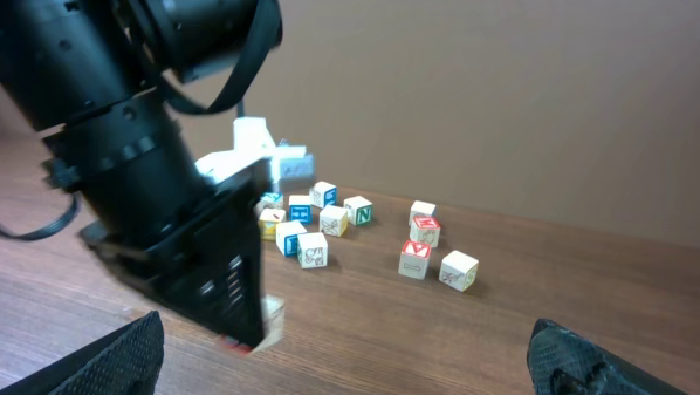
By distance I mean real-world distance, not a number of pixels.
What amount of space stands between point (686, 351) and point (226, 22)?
18.79 inches

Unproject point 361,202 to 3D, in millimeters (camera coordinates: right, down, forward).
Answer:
(16, 7, 544)

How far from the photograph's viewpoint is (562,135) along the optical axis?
1.730ft

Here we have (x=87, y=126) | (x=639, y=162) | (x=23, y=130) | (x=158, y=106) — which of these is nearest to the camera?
(x=87, y=126)

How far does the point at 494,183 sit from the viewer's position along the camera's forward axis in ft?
1.917

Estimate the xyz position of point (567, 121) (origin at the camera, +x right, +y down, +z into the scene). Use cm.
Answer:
(29.7, -10.4, 51.9)

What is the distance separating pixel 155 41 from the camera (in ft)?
0.560

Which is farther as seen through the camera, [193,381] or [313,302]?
[313,302]

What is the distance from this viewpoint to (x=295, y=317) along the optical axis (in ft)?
1.215

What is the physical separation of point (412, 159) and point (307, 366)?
380 mm

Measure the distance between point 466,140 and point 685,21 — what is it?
10.87 inches

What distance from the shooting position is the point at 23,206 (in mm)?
532

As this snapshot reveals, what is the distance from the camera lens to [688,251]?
530mm

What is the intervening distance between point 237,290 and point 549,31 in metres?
0.495

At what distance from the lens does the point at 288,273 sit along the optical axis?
1.419 ft

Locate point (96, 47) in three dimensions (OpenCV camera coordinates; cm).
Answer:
(-10.6, -6.3, 15.7)

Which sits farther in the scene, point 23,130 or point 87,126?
point 23,130

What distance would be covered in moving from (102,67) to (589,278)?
0.518 meters

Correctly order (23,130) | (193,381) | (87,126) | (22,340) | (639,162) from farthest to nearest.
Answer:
(23,130) > (639,162) > (22,340) > (193,381) > (87,126)

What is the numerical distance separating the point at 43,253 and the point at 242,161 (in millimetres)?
369

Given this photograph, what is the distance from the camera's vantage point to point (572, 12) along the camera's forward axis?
46.8 cm

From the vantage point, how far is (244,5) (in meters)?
0.180

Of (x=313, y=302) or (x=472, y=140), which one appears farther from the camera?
(x=472, y=140)
